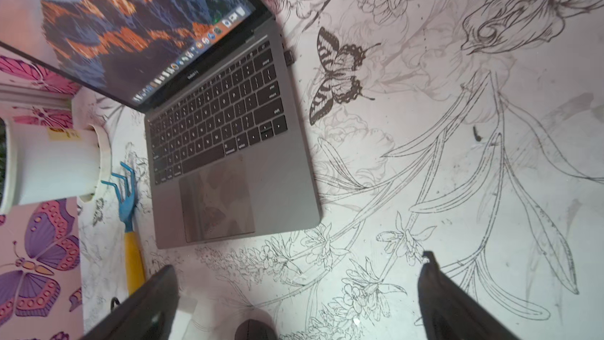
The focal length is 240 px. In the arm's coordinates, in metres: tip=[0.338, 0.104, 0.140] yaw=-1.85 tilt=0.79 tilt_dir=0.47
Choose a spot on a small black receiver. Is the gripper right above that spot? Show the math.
Small black receiver: at (288, 55)
Spot straight below the gripper: (385, 218)
Error right in the image ≈ -0.097 m
Error up in the image ≈ 0.150 m
Image right, in the arm's axes = (cos(yaw), sin(yaw)) = (cos(-1.85), sin(-1.85)) = (-0.276, -0.961)
Image up, in the arm's axes = (-sin(yaw), cos(yaw)) = (0.961, -0.276)
Move = error right · image right + error up · image up = -0.097 · (-0.276, -0.961) + 0.150 · (0.961, -0.276) = (0.171, 0.052) m
Target = tip + move = (0.338, 0.104) + (0.171, 0.052) = (0.509, 0.156) m
Length of the move = √(0.171² + 0.052²) = 0.179 m
Lined up (within 0.02 m)? 0.179 ≥ 0.02, so no
